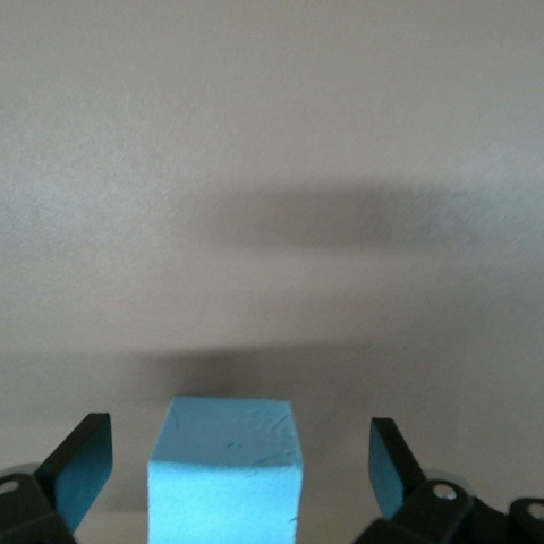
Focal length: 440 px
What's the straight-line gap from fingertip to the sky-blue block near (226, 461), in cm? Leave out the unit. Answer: 0.9
